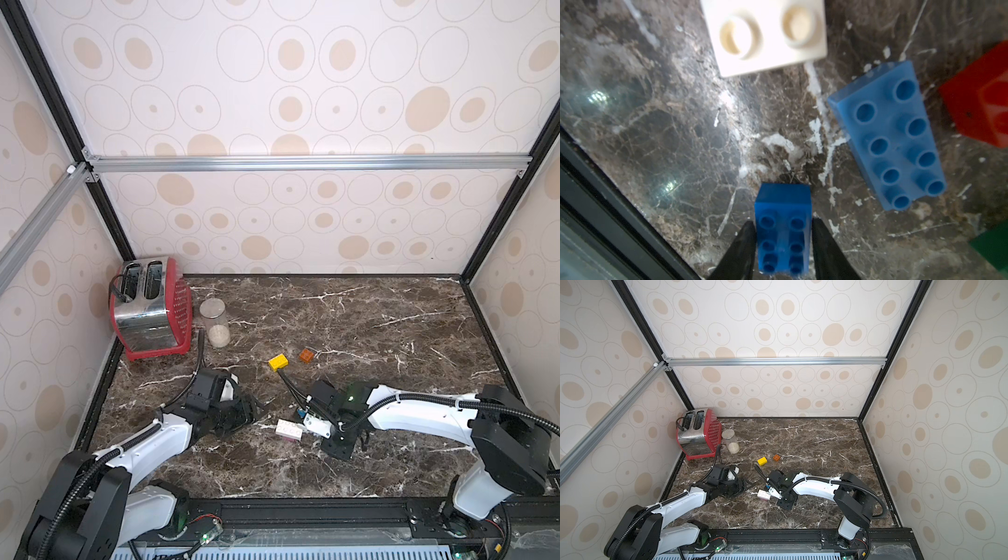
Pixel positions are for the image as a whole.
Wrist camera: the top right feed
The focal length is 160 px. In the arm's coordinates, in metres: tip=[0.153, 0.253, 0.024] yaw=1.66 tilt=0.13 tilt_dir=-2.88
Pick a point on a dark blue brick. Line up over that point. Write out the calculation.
Dark blue brick: pixel (783, 232)
Spot straight below the gripper: (784, 229)
Offset right in the picture ≈ 0.000 m
Offset up in the picture ≈ 0.004 m
Picture right, in the arm's axes = (cos(yaw), sin(yaw)) = (cos(1.66), sin(1.66)) = (-0.089, 0.996)
Picture up, in the arm's axes = (-sin(yaw), cos(yaw)) = (-0.996, -0.089)
Move = offset right × picture right + offset up × picture up = 0.000 × (-0.089, 0.996) + 0.004 × (-0.996, -0.089) = (-0.004, 0.000) m
New position = tip + move = (0.153, 0.253) + (-0.004, 0.000) = (0.149, 0.253) m
Length of the move = √((-0.004)² + 0.000²) = 0.004 m
Lined up already (within 0.02 m)? 0.004 < 0.02, so yes
